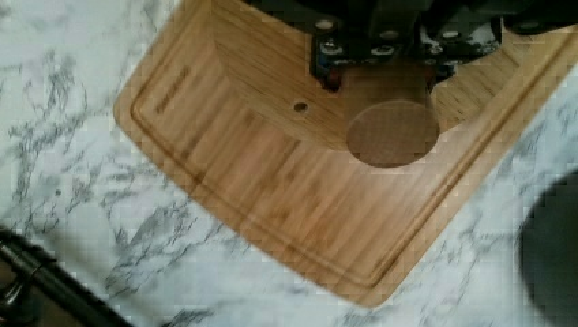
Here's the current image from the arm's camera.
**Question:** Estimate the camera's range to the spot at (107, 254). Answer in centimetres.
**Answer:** 40.2 cm

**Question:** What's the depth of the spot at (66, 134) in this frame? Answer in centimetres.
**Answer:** 40.9 cm

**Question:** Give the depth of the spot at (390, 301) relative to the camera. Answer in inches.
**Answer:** 14.3 in

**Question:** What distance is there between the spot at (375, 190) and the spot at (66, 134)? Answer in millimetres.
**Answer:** 299 mm

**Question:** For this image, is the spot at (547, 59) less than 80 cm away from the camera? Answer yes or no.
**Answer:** yes

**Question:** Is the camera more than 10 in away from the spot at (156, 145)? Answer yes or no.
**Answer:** yes

